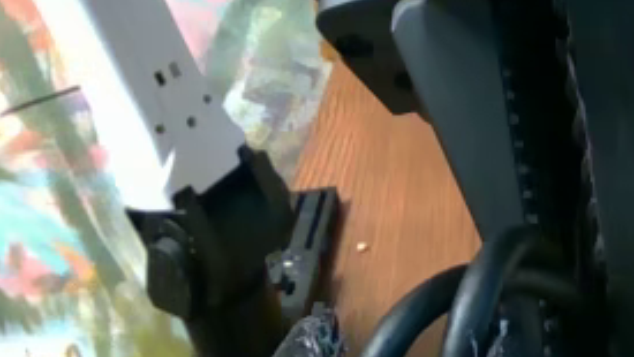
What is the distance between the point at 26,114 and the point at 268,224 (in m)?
0.883

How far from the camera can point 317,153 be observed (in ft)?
2.598

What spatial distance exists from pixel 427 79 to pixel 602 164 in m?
0.035

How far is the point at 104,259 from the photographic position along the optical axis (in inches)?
53.35

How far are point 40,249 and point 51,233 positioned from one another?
0.046 m

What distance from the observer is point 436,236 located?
618 mm

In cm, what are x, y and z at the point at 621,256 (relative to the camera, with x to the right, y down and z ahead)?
(4.4, 1.1, 10.5)

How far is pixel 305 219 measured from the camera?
65.6 cm

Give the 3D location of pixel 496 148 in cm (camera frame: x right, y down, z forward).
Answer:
(2.9, -0.5, 11.8)

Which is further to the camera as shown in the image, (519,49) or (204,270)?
(204,270)

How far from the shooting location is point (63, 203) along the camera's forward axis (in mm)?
1308

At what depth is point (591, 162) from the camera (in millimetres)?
109

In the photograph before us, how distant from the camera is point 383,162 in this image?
0.742 meters

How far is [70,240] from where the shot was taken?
135.1 cm

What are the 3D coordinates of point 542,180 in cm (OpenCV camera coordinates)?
(3.6, 0.0, 11.7)

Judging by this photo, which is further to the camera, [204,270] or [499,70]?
[204,270]

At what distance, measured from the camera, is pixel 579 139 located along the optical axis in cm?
11.3

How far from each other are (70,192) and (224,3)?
18.51 inches

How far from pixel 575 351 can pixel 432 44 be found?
5.5 cm

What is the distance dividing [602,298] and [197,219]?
1.123 feet
